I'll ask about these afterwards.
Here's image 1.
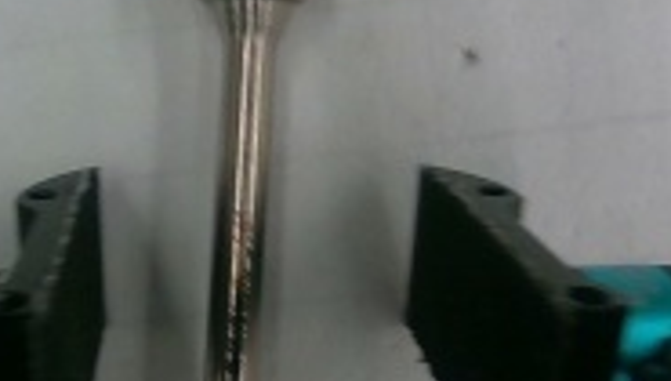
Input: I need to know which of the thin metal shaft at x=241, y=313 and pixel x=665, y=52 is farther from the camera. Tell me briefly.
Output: Pixel x=665, y=52 is more distant.
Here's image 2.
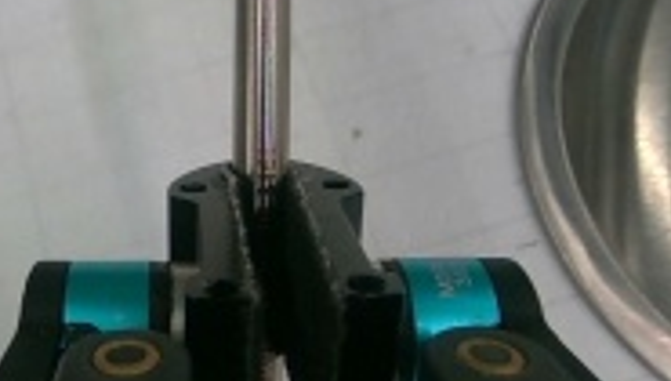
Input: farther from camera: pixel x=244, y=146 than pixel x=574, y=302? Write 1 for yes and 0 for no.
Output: 0
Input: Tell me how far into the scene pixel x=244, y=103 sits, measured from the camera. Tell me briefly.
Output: Its depth is about 105 mm.
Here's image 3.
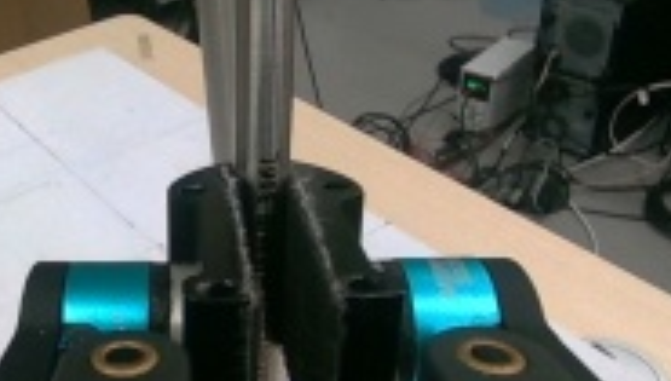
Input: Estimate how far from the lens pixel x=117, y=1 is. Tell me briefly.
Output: Estimated at 2356 mm.
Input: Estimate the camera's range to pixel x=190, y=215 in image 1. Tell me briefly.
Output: Looks like 102 mm.
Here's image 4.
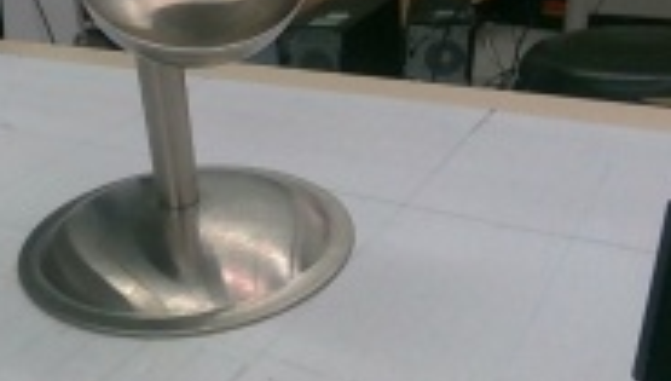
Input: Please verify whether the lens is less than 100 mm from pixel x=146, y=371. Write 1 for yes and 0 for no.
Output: 0
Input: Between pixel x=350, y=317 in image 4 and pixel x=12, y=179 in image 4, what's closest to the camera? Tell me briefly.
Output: Pixel x=350, y=317 in image 4 is in front.
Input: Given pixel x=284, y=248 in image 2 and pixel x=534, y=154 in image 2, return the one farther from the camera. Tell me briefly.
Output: pixel x=534, y=154 in image 2
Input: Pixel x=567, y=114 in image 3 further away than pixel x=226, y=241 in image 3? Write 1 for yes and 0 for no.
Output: 1
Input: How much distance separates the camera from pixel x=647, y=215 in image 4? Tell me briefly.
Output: It's 339 mm away.
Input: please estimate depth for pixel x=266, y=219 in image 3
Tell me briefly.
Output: 106 mm.
